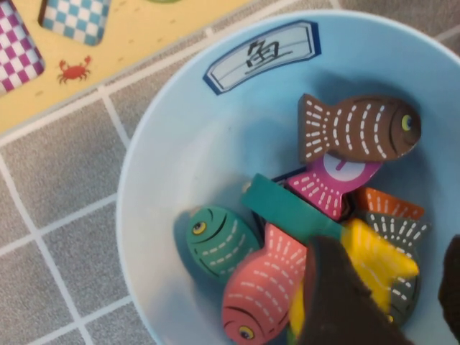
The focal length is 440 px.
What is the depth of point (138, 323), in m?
0.171
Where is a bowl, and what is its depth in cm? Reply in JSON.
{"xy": [219, 126], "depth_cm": 16.6}
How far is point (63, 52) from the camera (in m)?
0.167
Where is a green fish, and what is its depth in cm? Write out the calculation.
Pixel: (221, 240)
Endpoints: (196, 261), (240, 218)
Span in the image = √((240 - 196)² + (261 - 218)²) = 62 px
True span ≈ 2.2 cm
Distance from the camera = focal length × true span / span in the image = 440 × 2.2 / 62 = 15.6 cm
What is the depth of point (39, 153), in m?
0.172
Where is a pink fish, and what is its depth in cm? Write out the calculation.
Pixel: (262, 285)
Endpoints: (235, 271), (289, 307)
Span in the image = √((289 - 235)² + (307 - 271)²) = 65 px
True span ≈ 2.1 cm
Distance from the camera = focal length × true span / span in the image = 440 × 2.1 / 65 = 14.2 cm
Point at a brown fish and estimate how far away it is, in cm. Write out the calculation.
Pixel: (368, 127)
Endpoints: (298, 129), (421, 127)
Span in the image = √((421 - 298)² + (129 - 127)²) = 123 px
True span ≈ 4.0 cm
Distance from the camera = focal length × true span / span in the image = 440 × 4.0 / 123 = 14.3 cm
